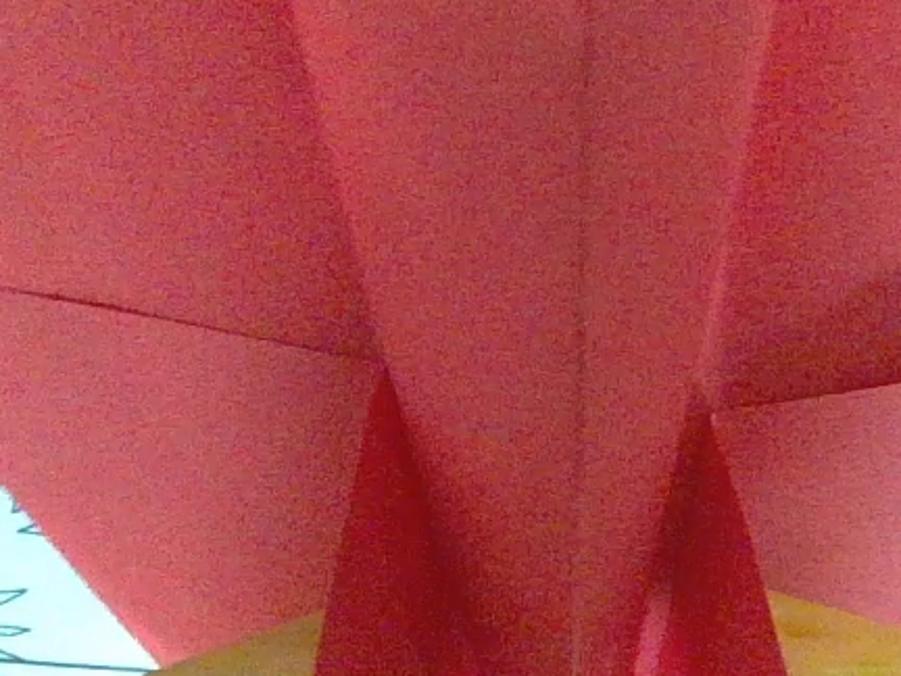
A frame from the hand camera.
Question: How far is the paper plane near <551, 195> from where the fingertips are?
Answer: approx. 5.4 centimetres

